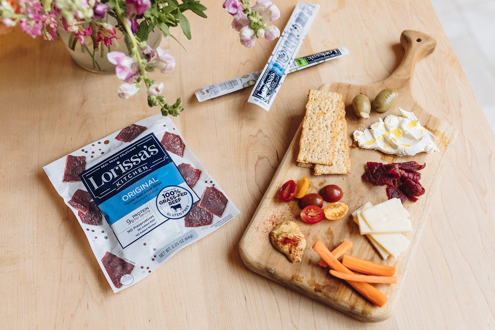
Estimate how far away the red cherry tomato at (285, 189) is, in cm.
61.7
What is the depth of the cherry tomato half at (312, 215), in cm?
60.7
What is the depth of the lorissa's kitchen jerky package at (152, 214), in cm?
61.4
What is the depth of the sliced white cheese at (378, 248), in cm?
59.2
